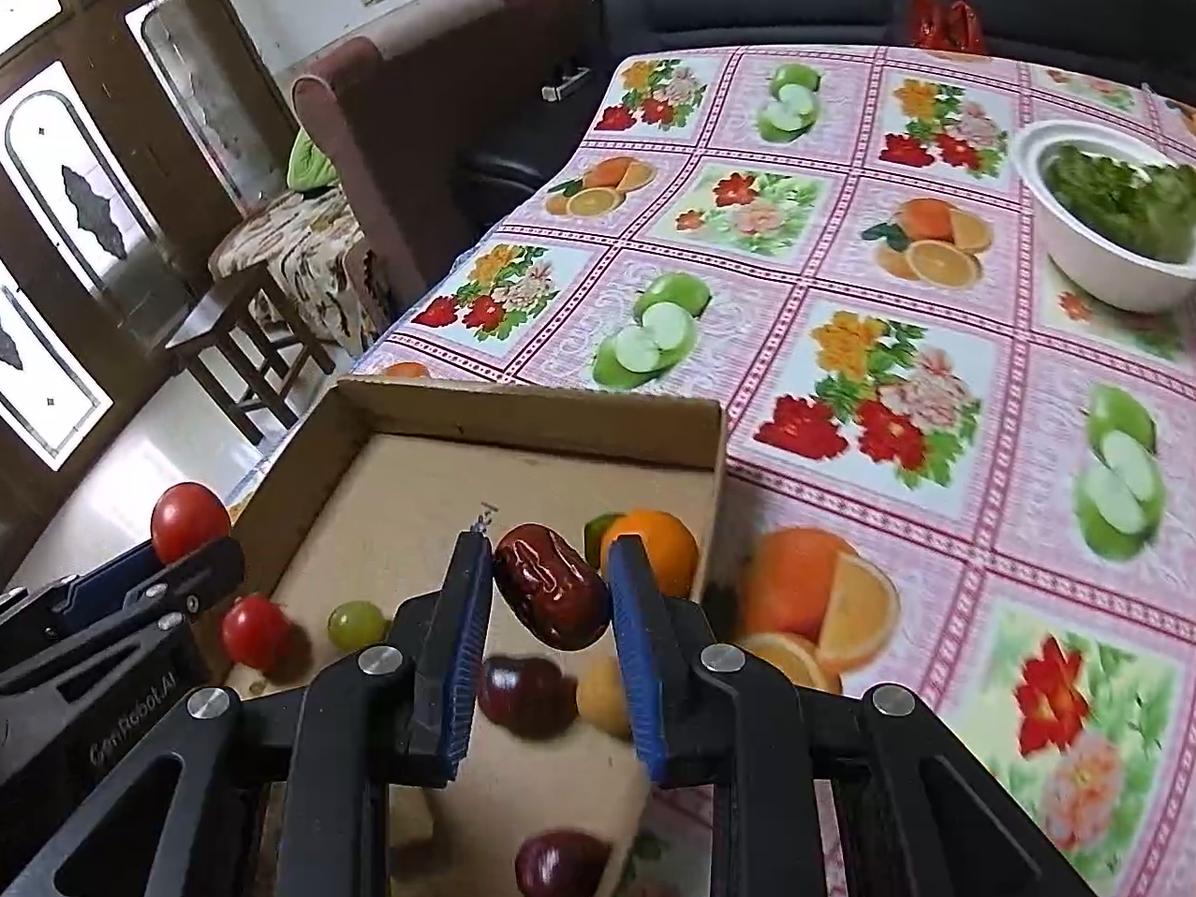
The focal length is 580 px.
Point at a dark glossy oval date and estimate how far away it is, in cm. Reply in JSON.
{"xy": [548, 583], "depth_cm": 12.1}
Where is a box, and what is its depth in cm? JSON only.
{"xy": [361, 507], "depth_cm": 27.4}
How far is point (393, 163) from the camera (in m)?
1.22
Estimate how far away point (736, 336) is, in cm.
27.6
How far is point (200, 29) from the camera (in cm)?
221.5
